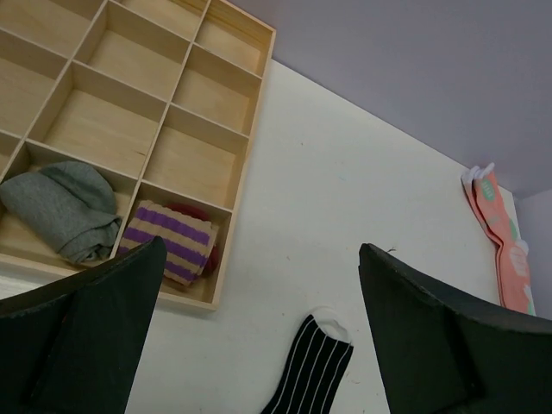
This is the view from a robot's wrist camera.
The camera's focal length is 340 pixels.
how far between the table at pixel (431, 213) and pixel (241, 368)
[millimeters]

about 466mm

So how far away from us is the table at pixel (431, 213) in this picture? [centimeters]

about 65.1cm

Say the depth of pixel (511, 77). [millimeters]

about 539mm

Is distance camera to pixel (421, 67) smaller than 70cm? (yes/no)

yes

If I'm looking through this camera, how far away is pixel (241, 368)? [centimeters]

about 38.7cm

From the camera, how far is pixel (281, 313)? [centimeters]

about 43.4cm

